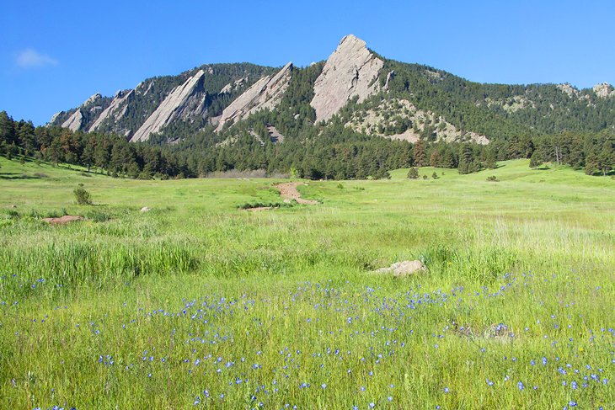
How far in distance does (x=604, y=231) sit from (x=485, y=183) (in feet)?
178

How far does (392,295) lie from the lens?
6926 mm

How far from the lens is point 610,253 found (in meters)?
10.8

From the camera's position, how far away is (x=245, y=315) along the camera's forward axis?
18.3 ft

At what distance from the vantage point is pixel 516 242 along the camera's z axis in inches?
522

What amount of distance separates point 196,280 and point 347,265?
4261mm

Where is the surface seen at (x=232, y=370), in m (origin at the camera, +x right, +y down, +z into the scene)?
(-0.79, 1.72, 3.79)

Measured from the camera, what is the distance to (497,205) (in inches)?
1607

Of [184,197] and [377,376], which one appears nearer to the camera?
[377,376]

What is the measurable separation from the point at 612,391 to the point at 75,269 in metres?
10.1

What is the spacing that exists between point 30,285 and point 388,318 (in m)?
7.10

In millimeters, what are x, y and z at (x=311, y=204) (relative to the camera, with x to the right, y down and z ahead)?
(433, -96, 41500)

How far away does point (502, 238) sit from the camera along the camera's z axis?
14.1 metres

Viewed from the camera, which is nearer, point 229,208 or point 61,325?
point 61,325

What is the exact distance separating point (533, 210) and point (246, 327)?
121ft

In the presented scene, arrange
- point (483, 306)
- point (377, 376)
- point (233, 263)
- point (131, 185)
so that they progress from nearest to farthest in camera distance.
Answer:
1. point (377, 376)
2. point (483, 306)
3. point (233, 263)
4. point (131, 185)

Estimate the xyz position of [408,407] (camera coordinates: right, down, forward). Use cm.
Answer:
(86, 174, 311)

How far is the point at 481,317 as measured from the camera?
564 cm

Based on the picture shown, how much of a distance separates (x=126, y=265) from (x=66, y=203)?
108 ft

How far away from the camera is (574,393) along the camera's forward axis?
130 inches

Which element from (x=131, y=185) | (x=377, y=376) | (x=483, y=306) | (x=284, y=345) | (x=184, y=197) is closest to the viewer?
(x=377, y=376)

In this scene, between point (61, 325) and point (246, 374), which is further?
point (61, 325)

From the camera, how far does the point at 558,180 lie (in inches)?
2901
